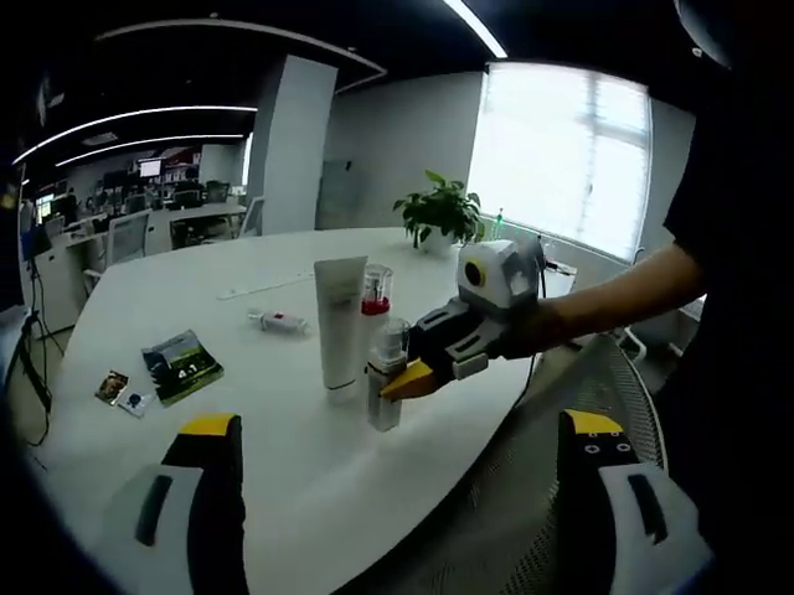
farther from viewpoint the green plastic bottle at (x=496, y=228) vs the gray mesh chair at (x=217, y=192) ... the gray mesh chair
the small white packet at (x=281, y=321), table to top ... 3 cm
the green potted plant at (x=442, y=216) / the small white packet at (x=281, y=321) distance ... 81 cm
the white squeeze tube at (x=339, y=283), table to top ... 18 cm
